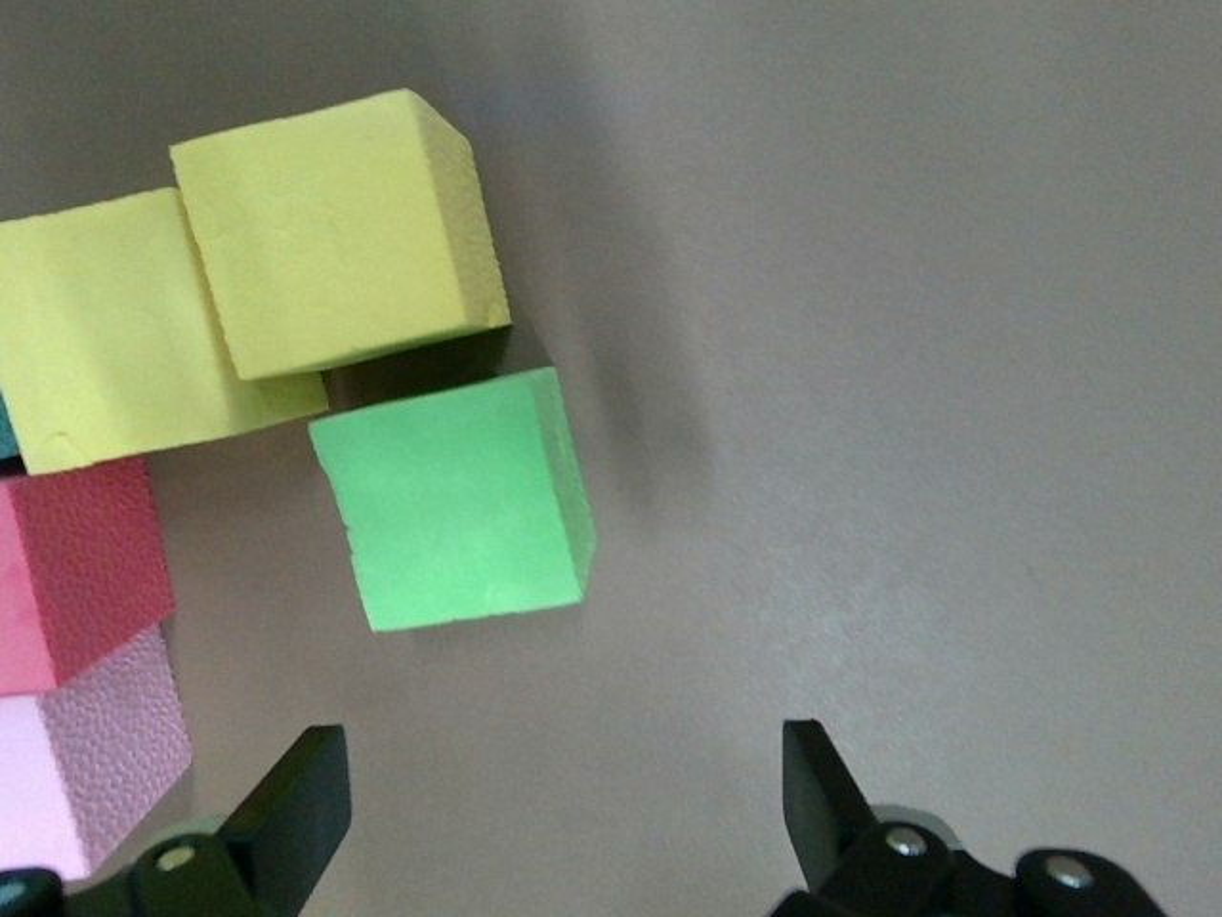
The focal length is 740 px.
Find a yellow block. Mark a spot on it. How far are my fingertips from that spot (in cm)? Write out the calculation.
Where the fingertips would meet: at (566, 730), depth ≈ 16.4 cm
Yellow block: at (337, 218), depth ≈ 18.2 cm
Forward = object depth − fingertip depth = 18.2 − 16.4 = 1.8 cm
Right of the fingertips ≈ -5.8 cm
Down from the fingertips ≈ -12.0 cm
Distance = √(forward² + right² + down²) = √(1.8² + (-5.8)² + (-12.0)²) = 13.4 cm
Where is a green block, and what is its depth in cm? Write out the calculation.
Pixel: (461, 495)
Opposite edges: (433, 397), (483, 616)
Apparent size = √((483 − 433)² + (616 − 397)²) = 225 px
Real size ≈ 6.1 cm
Distance = focal length × real size ÷ apparent size = 740 × 6.1 ÷ 225 = 20.1 cm
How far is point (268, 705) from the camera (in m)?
0.269
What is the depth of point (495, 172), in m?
0.235
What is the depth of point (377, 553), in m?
0.198
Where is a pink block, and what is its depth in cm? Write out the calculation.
Pixel: (96, 749)
Opposite edges: (95, 665), (95, 868)
Apparent size = 868 − 665 = 203 px
Real size ≈ 6.0 cm
Distance = focal length × real size ÷ apparent size = 740 × 6.0 ÷ 203 = 21.9 cm
